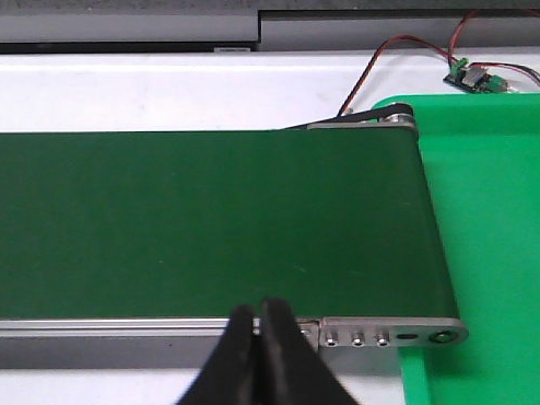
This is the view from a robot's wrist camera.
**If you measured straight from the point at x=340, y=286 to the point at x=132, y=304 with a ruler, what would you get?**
118 millimeters

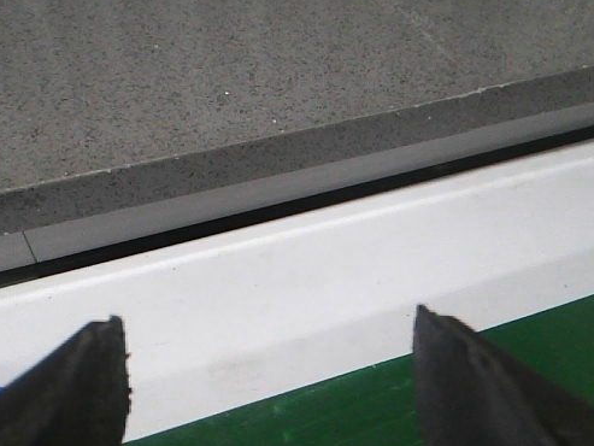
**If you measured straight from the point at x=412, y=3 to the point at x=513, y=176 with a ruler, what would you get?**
197 millimeters

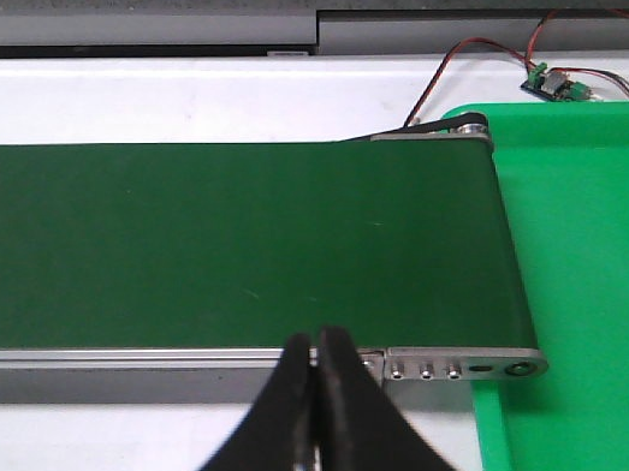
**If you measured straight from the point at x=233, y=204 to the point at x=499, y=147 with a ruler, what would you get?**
229 millimeters

